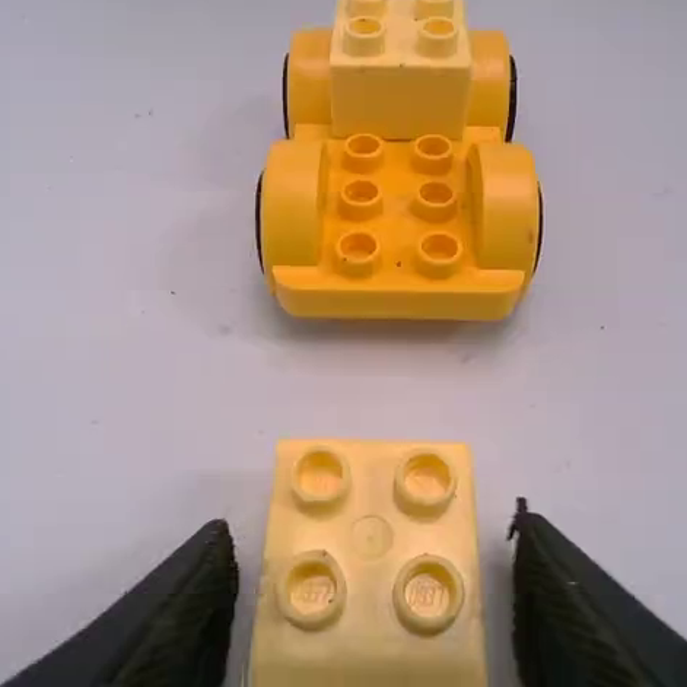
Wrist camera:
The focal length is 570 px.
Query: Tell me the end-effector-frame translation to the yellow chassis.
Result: 0.5cm right, then 4.3cm up, then 4.9cm forward.
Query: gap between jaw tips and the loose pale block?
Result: Around 1.3cm.
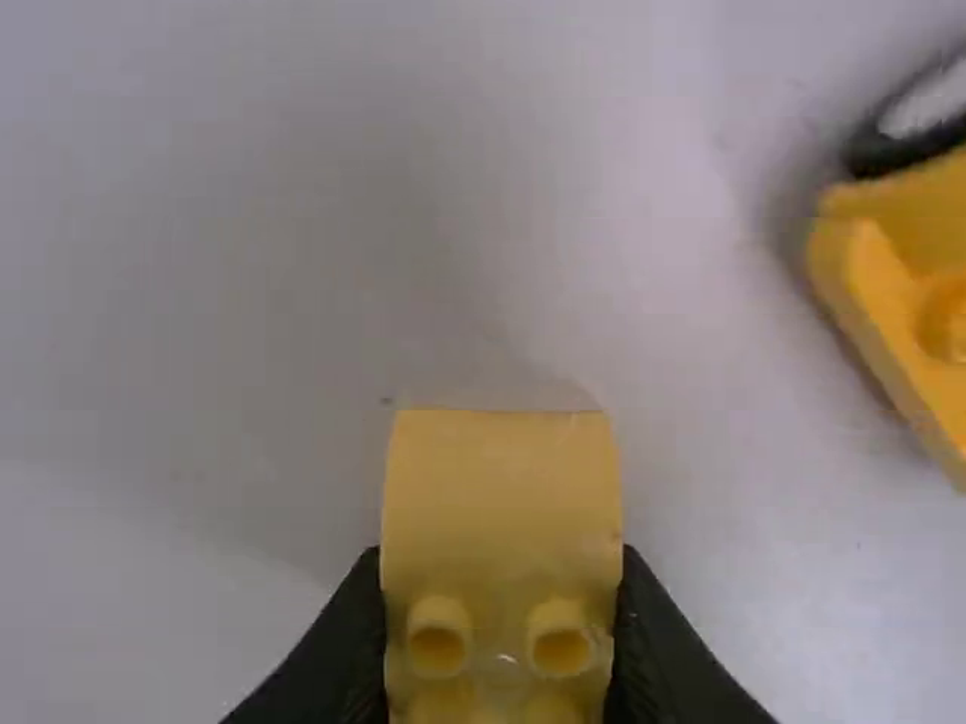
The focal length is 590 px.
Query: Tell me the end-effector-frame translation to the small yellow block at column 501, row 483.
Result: 0.0cm right, then 2.6cm up, then 0.8cm back.
